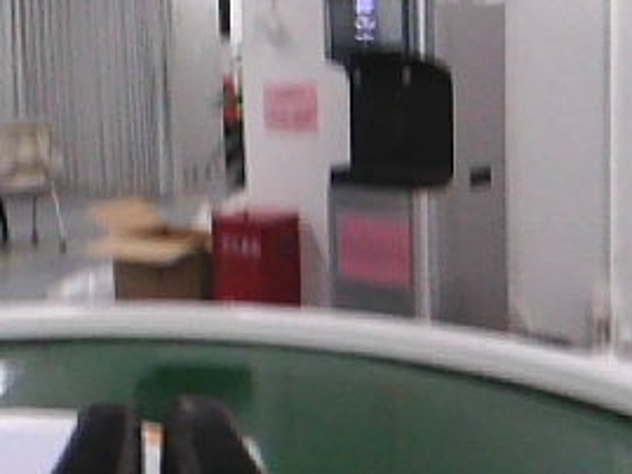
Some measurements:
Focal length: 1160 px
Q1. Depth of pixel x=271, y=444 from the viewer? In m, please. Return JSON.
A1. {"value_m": 1.264}

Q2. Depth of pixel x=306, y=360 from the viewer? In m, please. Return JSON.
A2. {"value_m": 1.586}

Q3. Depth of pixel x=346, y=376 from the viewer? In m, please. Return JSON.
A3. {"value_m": 1.510}

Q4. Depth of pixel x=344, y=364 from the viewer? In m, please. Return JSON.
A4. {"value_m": 1.558}

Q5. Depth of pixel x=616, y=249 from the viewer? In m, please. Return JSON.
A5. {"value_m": 3.890}

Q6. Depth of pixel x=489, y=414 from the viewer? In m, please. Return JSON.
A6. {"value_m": 1.355}

